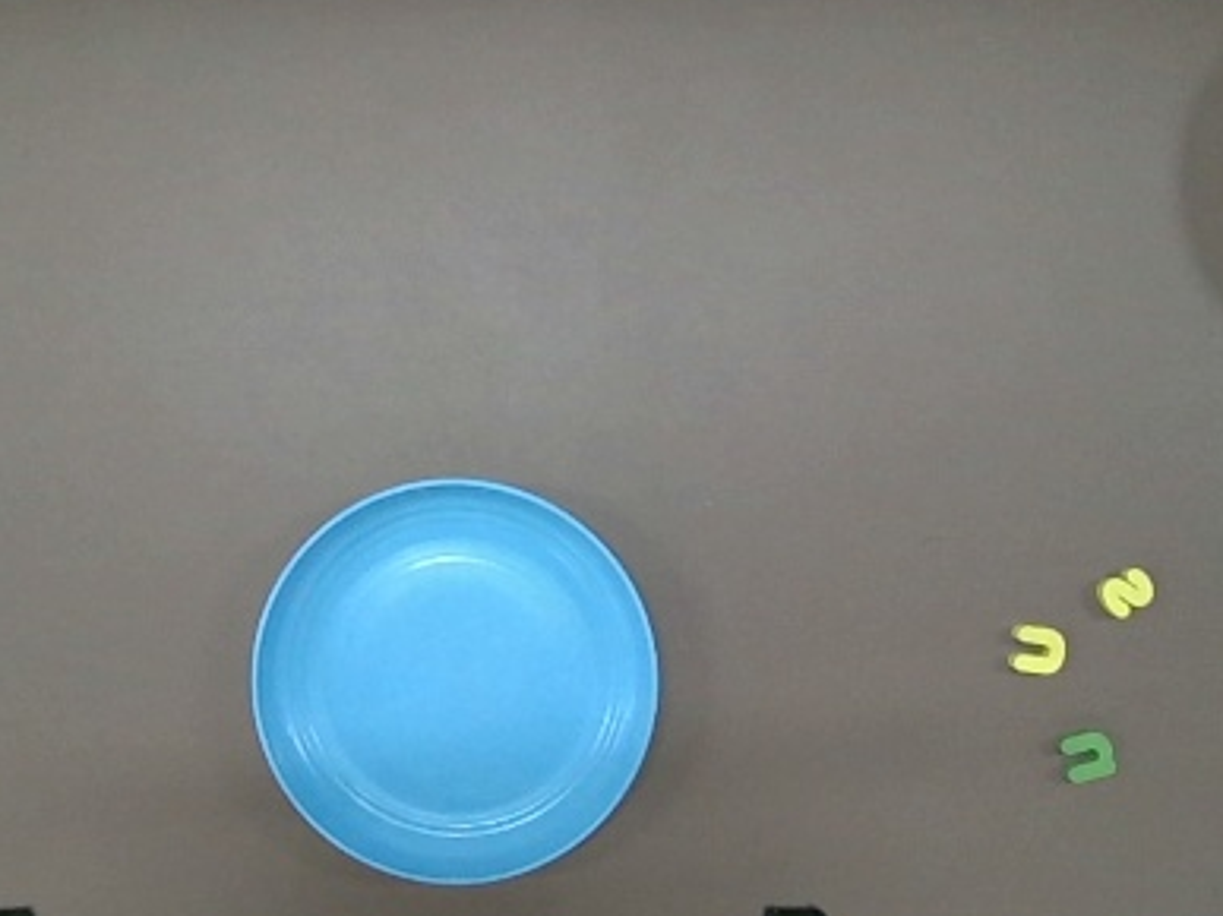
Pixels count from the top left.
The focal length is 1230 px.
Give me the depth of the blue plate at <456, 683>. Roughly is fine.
I'd say 61 cm.
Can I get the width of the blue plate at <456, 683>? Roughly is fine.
Probably around 20 cm.
